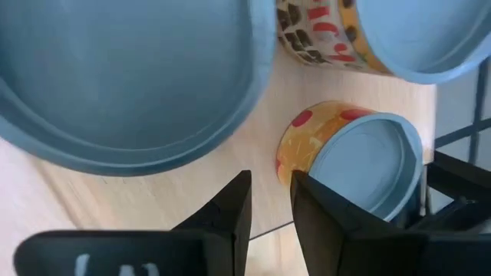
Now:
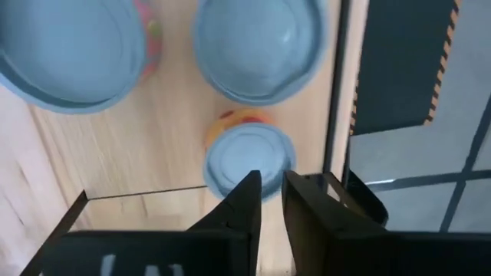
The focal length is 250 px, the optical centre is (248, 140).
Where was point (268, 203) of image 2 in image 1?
hidden
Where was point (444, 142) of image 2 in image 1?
[449, 99]
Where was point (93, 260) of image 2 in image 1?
on the gripper
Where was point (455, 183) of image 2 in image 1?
[468, 137]
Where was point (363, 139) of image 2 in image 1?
hidden
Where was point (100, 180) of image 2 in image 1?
hidden
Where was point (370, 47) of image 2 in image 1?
hidden
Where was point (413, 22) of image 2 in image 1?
out of view
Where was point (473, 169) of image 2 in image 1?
[483, 118]
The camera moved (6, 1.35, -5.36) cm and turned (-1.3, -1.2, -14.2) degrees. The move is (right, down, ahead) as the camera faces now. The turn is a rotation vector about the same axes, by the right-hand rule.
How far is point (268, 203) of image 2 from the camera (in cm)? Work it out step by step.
Match in image 1: hidden, so can't triangulate
Estimated depth ~ 28.3 cm
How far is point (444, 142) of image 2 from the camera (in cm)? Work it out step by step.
Match in image 1: (449, 99)
Lens distortion: small
Without the rotation = (449, 99) rotated by (1.3, 1.2, 14.2) degrees = (463, 145)
Parallax in x = 463 - 444 = 19 px
Pixels from centre = 463 - 248 = 215 px
Depth = (focal length * move right - pixels from centre * move ahead) / parallax = (250 * 6 - 215 * (-5.36)) / 19 = (1500 - (-1152.4)) / 19 = 2652.4 / 19 = 139.6 cm
